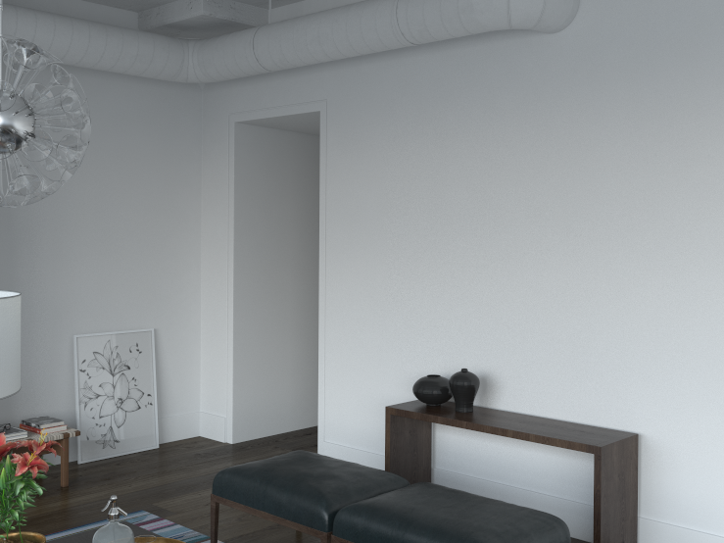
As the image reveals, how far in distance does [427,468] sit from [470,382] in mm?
748

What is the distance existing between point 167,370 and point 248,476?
2702mm

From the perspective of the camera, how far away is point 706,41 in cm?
405

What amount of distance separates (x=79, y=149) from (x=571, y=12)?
2770 millimetres

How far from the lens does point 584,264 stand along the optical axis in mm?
4546

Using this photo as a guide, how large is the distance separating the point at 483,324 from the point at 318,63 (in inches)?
86.3

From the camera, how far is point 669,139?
420cm

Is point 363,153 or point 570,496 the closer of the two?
point 570,496

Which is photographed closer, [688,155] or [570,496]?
[688,155]

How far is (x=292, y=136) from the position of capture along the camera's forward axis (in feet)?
23.0

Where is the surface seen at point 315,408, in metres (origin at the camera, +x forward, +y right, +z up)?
(7.30, -0.38, -1.14)

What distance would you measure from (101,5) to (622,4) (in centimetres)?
372

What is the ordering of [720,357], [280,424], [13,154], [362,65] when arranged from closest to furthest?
[13,154] < [720,357] < [362,65] < [280,424]

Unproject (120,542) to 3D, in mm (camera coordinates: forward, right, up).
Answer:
(2995, -817, -915)

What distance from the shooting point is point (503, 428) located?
4427 millimetres

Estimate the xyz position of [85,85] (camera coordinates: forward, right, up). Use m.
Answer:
(6.13, -1.94, 1.31)

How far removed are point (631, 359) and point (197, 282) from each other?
3663 millimetres

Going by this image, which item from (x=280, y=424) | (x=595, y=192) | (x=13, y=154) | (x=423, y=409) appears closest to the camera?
(x=13, y=154)

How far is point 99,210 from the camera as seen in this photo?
20.5 ft

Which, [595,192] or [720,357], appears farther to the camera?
[595,192]

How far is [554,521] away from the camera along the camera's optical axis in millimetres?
3558

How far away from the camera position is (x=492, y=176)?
4.94 m

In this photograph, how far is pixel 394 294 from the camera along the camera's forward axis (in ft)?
18.0
